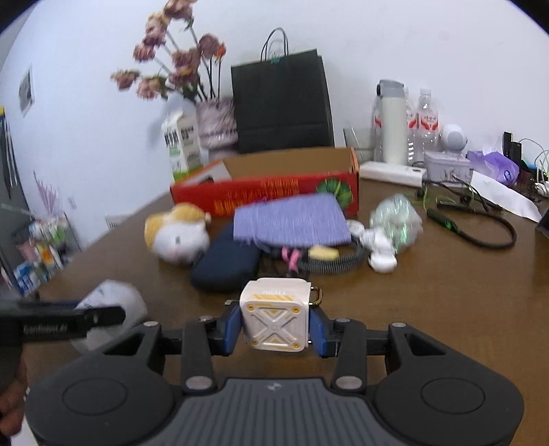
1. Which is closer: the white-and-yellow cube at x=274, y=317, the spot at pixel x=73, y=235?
white-and-yellow cube at x=274, y=317
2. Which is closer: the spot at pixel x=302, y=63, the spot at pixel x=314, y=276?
spot at pixel x=314, y=276
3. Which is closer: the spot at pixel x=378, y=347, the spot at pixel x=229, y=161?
spot at pixel x=378, y=347
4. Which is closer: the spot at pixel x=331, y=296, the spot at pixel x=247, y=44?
spot at pixel x=331, y=296
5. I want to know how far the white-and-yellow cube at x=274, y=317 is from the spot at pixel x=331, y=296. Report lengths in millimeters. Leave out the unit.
124
